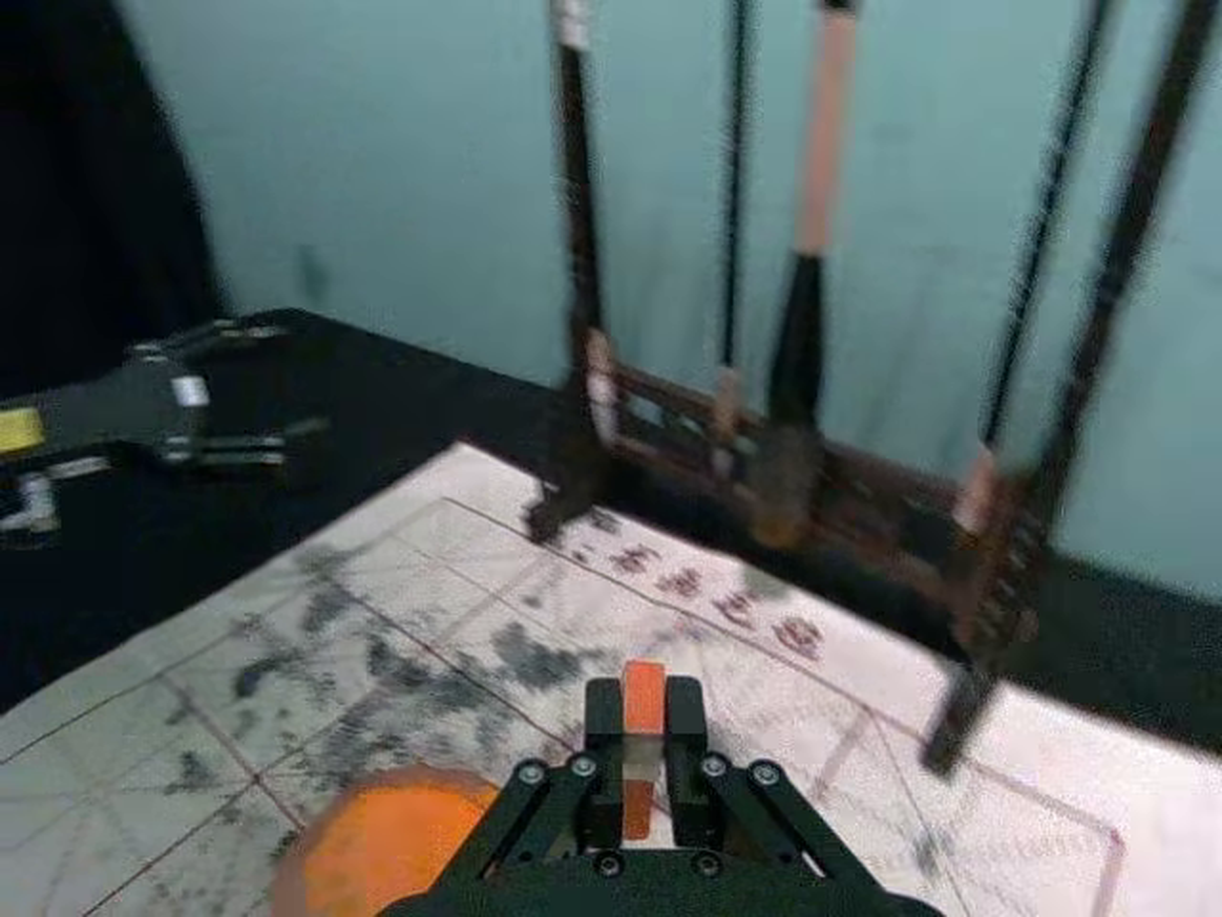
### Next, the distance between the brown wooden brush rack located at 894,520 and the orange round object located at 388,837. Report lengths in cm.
Estimated: 24.9 centimetres.

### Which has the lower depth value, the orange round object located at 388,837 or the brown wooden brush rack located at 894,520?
It's the orange round object.

